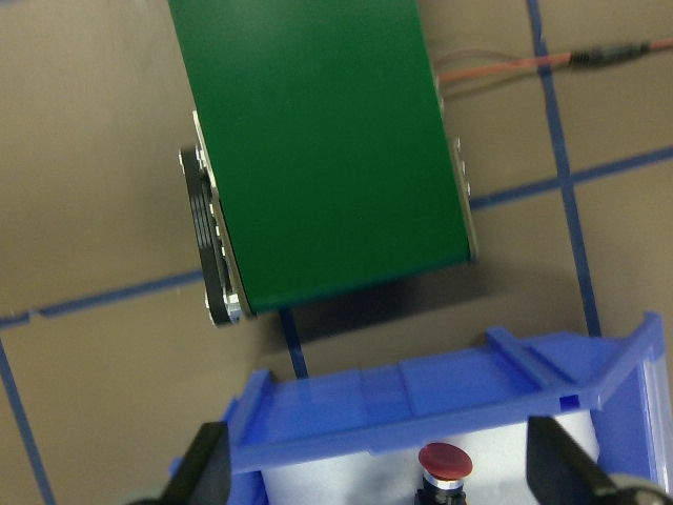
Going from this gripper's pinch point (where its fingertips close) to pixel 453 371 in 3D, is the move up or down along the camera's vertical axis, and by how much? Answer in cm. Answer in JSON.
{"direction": "down", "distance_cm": 2.6}

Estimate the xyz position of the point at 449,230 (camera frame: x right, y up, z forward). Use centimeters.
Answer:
(7.1, 1.4, 31.4)

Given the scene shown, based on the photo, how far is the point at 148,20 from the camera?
372 mm

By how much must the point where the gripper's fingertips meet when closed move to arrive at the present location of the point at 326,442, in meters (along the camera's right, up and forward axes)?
(-0.018, -0.044, 0.103)

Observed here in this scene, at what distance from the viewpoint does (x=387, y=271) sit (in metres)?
0.32

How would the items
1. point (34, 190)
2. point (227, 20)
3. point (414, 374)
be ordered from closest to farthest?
point (227, 20), point (414, 374), point (34, 190)

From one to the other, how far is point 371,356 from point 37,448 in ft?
0.96

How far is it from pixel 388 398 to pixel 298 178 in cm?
15.5

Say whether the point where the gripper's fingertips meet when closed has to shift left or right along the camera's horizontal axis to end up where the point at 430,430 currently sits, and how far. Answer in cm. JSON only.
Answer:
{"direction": "right", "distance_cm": 3.7}

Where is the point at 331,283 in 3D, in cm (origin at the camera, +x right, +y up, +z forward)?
(-0.5, -2.0, 32.0)

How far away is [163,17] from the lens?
0.37 meters

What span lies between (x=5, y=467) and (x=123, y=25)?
1.243 feet

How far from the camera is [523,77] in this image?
372 mm

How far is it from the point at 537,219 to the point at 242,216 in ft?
0.75

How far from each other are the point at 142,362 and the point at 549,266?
0.34 m

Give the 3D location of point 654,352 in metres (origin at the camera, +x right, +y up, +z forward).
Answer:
(0.212, -0.068, 0.327)

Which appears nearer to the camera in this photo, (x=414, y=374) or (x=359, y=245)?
(x=359, y=245)

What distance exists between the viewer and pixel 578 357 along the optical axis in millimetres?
310

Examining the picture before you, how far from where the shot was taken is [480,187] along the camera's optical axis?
382mm

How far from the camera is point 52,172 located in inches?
15.20

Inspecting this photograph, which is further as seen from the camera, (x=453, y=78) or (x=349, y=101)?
(x=453, y=78)

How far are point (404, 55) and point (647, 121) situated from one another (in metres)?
0.21

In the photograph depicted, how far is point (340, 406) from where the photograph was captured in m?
0.32

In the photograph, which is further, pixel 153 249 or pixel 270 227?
pixel 153 249

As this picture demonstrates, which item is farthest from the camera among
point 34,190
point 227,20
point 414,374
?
point 34,190

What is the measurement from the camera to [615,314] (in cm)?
39.0

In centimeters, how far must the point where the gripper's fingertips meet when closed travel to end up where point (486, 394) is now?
15.6
